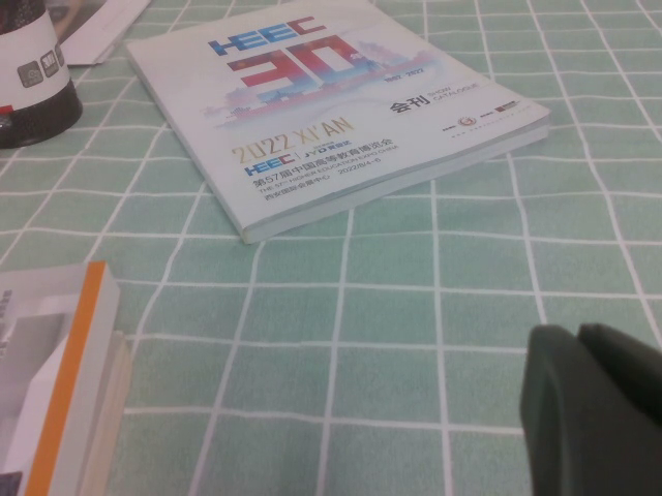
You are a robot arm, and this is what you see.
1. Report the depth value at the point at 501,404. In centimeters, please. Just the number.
26.5
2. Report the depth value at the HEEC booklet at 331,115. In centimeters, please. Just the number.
44.3
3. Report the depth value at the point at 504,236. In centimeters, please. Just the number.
34.7
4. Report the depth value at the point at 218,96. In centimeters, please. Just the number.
47.7
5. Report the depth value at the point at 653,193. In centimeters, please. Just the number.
36.8
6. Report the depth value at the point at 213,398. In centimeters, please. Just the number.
27.7
